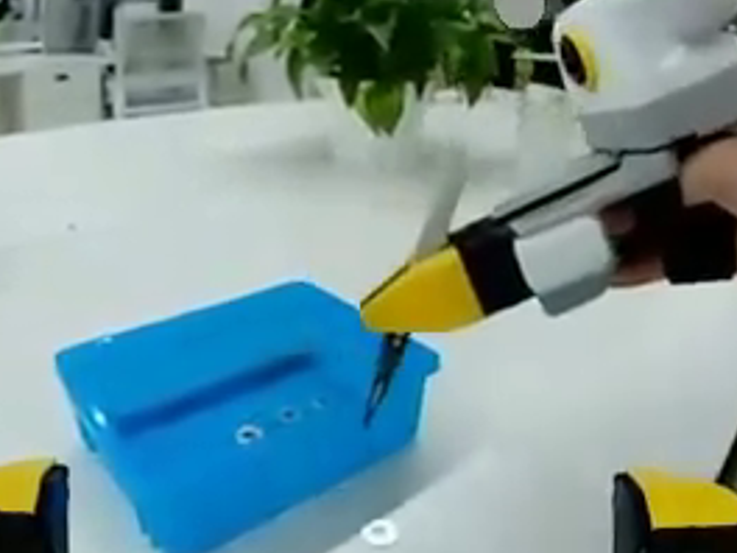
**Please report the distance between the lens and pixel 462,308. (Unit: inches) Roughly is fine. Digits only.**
9

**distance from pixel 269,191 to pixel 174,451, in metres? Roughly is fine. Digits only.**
0.47

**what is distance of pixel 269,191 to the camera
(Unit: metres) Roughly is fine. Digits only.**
0.72

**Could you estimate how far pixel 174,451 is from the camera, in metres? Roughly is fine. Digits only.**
0.29

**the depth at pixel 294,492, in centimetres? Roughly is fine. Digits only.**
26

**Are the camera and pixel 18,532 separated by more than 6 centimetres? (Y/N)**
Y

